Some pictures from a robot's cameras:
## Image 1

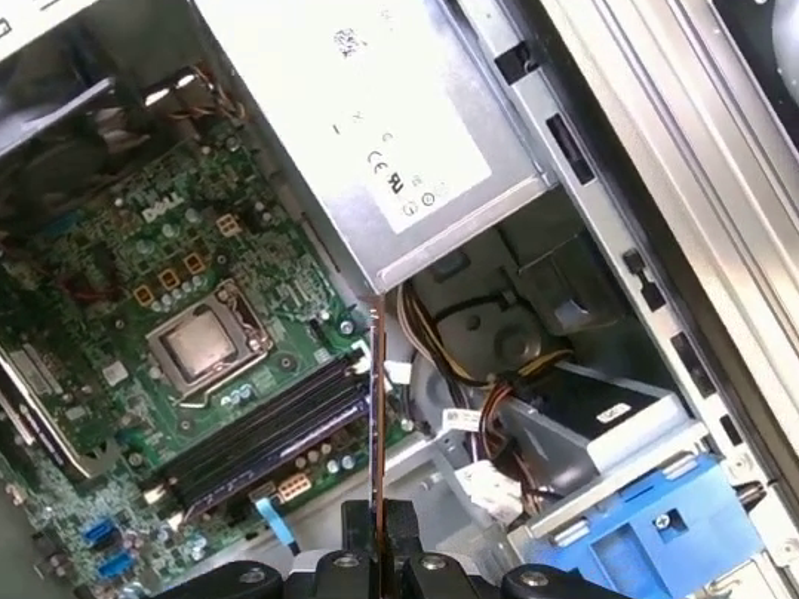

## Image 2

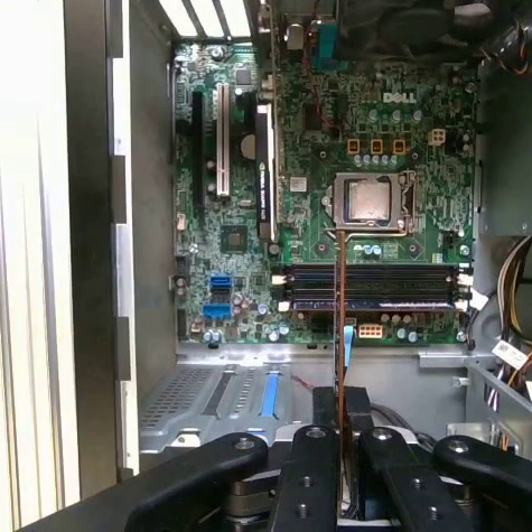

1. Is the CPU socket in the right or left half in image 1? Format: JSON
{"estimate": "left"}
